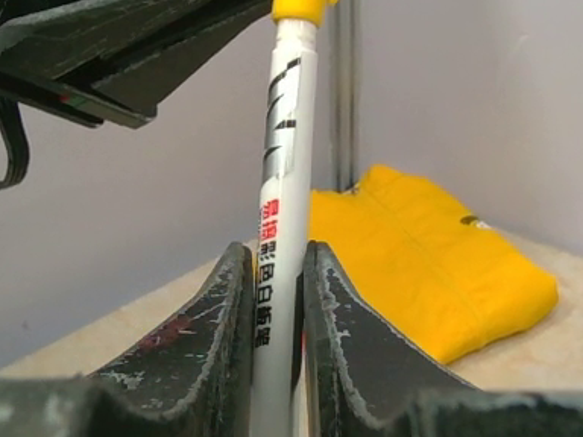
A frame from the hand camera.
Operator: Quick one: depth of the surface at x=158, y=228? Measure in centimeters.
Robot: Approximately 82.0 cm
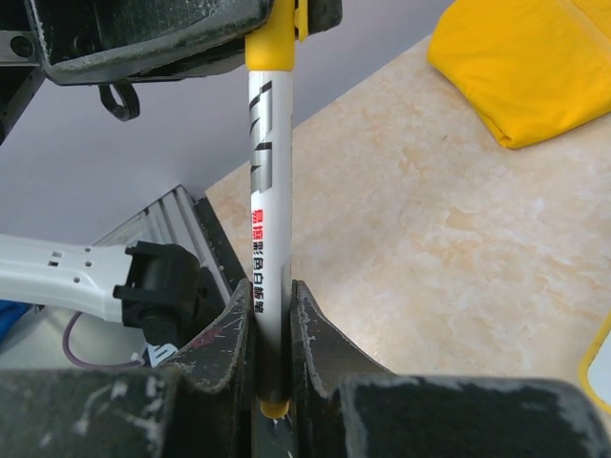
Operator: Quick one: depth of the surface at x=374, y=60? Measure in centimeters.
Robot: Approximately 74.0 cm
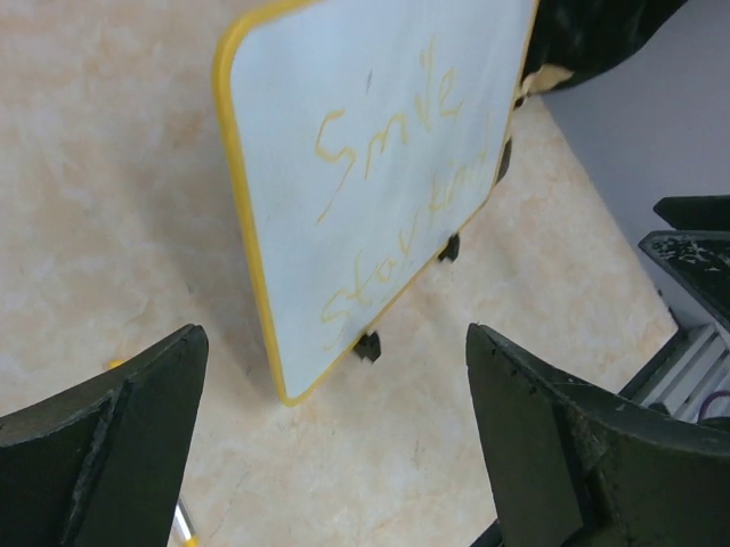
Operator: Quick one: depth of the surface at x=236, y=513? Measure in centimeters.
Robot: Approximately 35.5 cm
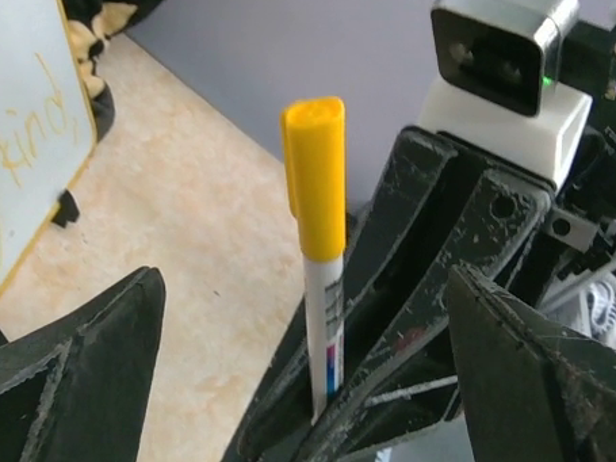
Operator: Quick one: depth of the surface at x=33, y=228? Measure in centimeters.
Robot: Approximately 48.4 cm
